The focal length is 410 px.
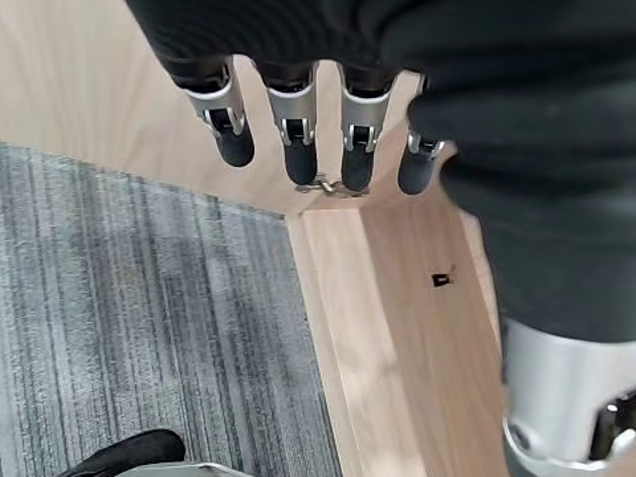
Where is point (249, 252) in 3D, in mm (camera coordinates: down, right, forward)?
(23, -107, 657)

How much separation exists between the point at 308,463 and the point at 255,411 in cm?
11.4

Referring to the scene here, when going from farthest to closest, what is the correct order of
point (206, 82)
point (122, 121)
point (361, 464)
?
point (361, 464), point (122, 121), point (206, 82)

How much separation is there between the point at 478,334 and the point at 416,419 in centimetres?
20.5

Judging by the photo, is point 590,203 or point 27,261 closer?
point 590,203

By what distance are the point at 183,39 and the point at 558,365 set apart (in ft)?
0.287

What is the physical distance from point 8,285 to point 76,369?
0.126 meters

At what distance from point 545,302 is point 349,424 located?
57.6 centimetres

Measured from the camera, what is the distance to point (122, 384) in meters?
0.519

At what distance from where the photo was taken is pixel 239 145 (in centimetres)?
17.9

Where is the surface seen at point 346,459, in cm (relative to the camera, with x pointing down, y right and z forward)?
(32.6, 4.2, 58.4)

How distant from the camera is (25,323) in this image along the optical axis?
0.497 metres

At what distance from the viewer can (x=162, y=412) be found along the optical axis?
0.528 metres

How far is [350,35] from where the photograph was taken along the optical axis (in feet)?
0.231

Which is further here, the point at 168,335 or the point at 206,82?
the point at 168,335

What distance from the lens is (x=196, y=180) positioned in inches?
22.85

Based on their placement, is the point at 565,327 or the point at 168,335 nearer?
the point at 565,327

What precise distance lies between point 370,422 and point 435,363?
0.154 meters

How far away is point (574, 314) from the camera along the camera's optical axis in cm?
6.1

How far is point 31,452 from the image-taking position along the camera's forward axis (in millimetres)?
457

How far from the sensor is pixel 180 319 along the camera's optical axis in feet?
1.895

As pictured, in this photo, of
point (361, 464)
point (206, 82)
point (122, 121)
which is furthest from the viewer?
point (361, 464)

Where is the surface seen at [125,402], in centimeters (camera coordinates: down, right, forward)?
(20.7, -24.3, 51.4)
